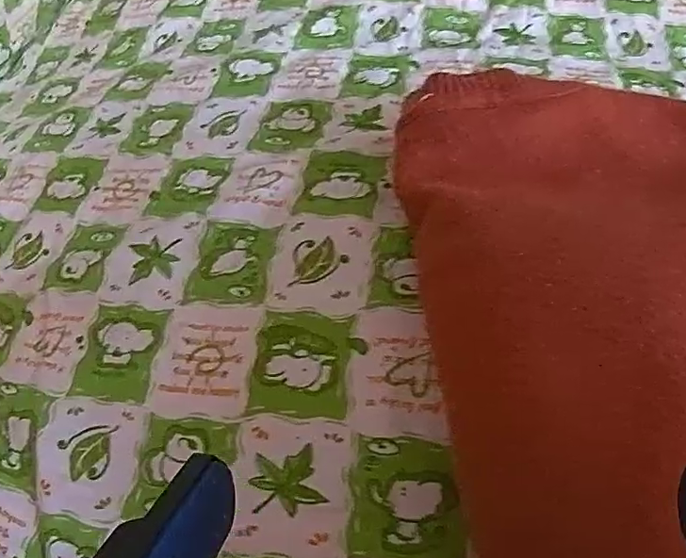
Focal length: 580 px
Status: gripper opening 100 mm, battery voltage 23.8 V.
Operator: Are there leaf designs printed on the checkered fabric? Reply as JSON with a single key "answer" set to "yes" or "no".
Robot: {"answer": "yes"}
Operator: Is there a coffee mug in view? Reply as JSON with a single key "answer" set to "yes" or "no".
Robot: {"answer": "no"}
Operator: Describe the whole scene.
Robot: A reddish-orange piece of cloth lies on the right side of a fabric printed with green and pale squares. The squares show leaves, cartoon animals and small lettering. Part of a black and blue gripper finger shows at the bottom edge.
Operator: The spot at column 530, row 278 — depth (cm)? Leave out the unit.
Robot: 18.4
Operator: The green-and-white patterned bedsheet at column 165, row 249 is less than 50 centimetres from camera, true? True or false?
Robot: true
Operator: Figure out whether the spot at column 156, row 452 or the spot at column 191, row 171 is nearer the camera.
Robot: spot at column 156, row 452
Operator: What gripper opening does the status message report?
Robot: The gripper opening is reported as 100 mm.
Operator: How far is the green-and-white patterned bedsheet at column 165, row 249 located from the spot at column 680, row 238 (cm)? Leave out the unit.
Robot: 22.3
